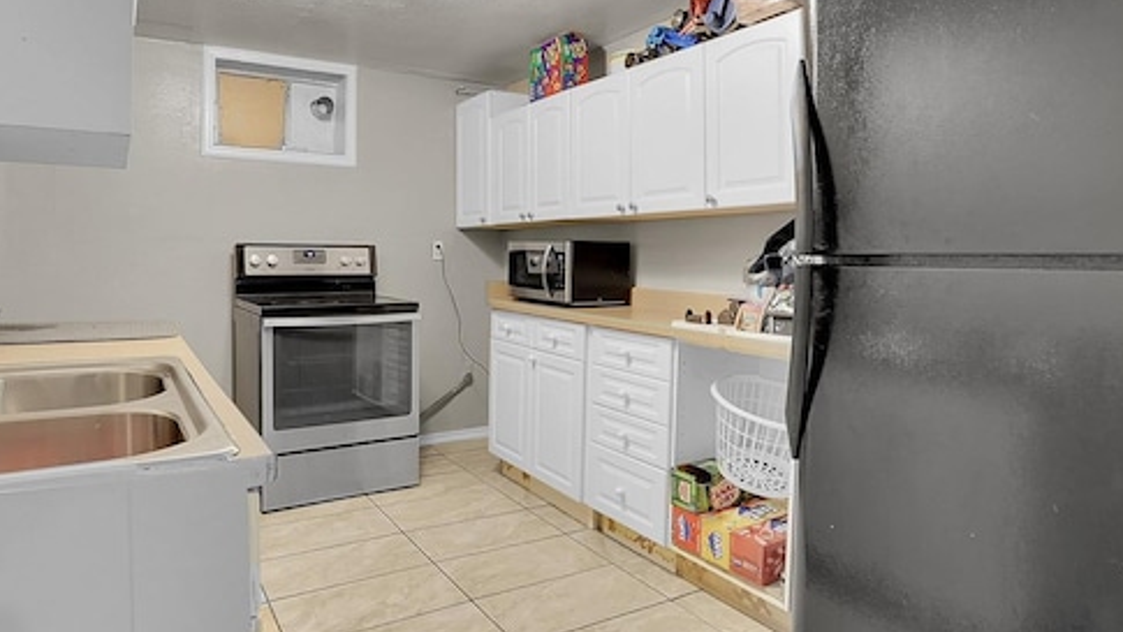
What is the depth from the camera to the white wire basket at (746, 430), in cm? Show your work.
Opposite edges: (747, 375), (757, 496)
Real size across the view ≈ 38.8 cm
Size in pixels = √((757 - 747)² + (496 - 375)²) = 121 px
Focal length ≈ 670 px
Depth = focal length · real size / size in pixels = 670 · 38.8 / 121 = 214.8 cm
